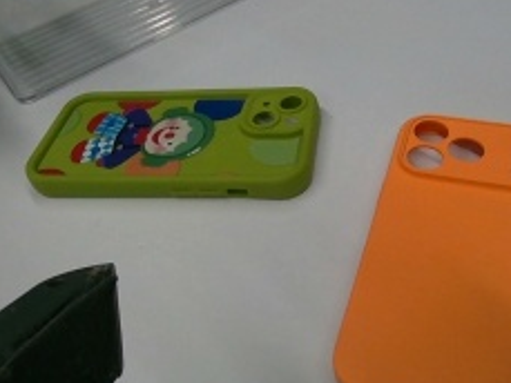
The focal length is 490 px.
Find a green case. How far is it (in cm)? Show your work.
Position in the image: (168, 143)
Edges: (41, 142), (315, 142)
Span in pixels = 315 − 41 = 274 px
Real span ≈ 15.4 cm
Depth = focal length × real span ÷ span in pixels = 490 × 15.4 ÷ 274 = 27.5 cm
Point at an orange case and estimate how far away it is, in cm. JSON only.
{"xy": [445, 350], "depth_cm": 17.4}
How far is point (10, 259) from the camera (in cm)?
23.5
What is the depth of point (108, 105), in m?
0.288
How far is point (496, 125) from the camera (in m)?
0.240
